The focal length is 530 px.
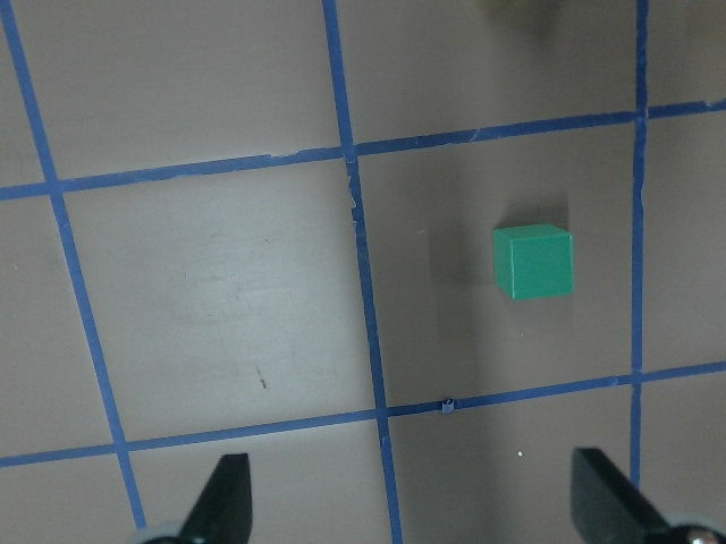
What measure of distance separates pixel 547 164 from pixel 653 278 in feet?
0.472

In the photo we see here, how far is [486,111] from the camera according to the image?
42.3 centimetres

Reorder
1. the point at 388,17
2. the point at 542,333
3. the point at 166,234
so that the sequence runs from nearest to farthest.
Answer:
1. the point at 388,17
2. the point at 166,234
3. the point at 542,333

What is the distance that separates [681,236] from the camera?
457mm

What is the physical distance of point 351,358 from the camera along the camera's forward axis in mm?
470

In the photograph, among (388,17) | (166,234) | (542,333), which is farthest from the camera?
(542,333)

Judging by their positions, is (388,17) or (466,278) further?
(466,278)

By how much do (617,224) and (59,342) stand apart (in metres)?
0.490

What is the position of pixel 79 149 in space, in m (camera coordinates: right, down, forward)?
(-0.226, -0.099, 0.414)

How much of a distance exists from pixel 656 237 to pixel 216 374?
0.403 metres

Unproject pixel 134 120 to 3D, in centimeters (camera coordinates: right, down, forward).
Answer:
(-18.1, -12.0, 41.1)

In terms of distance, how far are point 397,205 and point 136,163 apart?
0.212 m

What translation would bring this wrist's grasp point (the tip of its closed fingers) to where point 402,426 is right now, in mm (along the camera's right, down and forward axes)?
(21, 85, 329)

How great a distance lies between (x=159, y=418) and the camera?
1.557ft

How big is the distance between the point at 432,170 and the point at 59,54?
30.0cm

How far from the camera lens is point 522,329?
18.54 inches

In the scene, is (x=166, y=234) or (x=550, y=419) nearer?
(x=166, y=234)

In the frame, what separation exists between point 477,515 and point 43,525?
0.415m

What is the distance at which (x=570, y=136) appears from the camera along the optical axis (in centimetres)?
43.1

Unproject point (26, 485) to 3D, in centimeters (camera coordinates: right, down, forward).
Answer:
(-31.4, 19.6, 48.4)

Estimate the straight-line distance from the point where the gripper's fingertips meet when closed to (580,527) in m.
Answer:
0.050

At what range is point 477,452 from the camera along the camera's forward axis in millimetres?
500

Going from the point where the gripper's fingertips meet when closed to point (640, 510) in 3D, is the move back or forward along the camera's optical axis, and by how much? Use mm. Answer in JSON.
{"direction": "back", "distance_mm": 48}

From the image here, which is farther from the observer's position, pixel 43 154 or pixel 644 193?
pixel 644 193

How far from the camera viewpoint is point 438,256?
45.0 cm

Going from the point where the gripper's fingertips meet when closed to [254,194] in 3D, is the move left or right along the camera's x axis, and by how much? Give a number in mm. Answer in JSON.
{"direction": "left", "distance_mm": 103}

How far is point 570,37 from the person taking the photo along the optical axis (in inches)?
16.21
